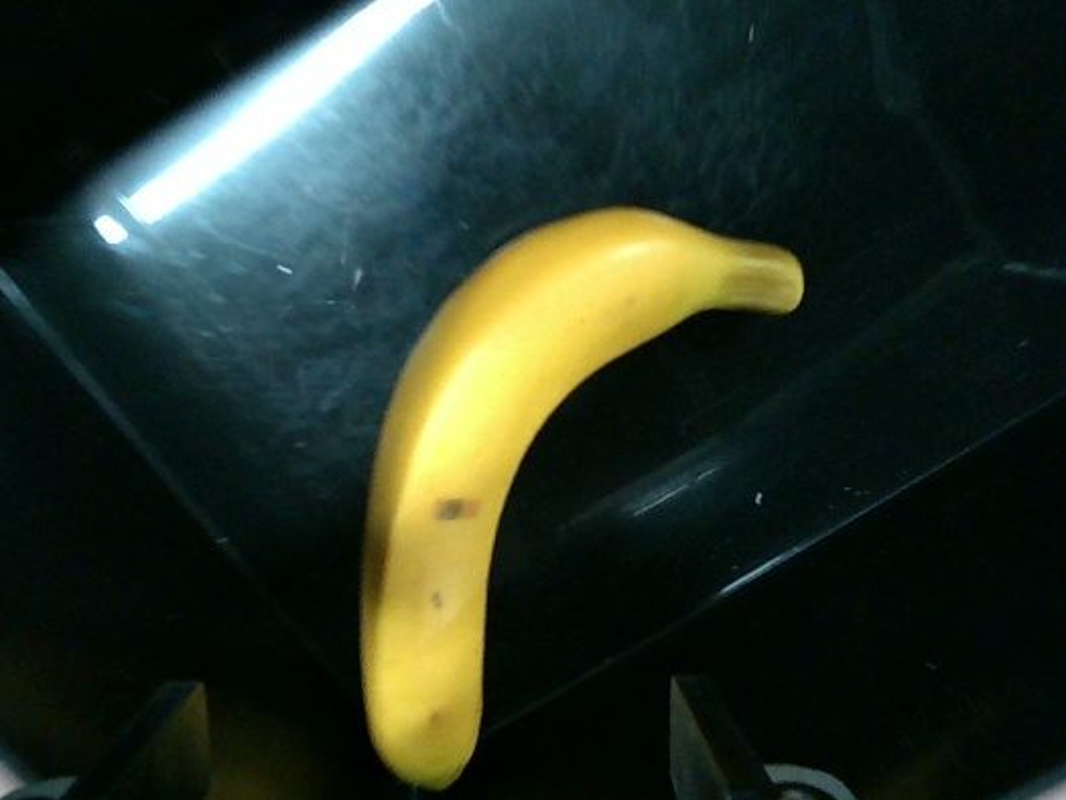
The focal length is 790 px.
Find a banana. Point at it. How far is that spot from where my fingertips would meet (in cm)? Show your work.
Where the fingertips would meet: at (444, 696), depth ≈ 16.4 cm
Banana: at (488, 451), depth ≈ 19.3 cm
Forward = object depth - fingertip depth = 19.3 - 16.4 = 2.9 cm
Right of the fingertips ≈ 0.9 cm
Down from the fingertips ≈ -4.9 cm
Distance = sqrt(forward^2 + right^2 + down^2) = sqrt(2.9^2 + 0.9^2 + (-4.9)^2) = 5.8 cm
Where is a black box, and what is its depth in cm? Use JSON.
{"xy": [244, 309], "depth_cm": 21.9}
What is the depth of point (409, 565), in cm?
19.8
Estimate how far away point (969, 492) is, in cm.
23.7
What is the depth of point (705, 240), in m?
0.199
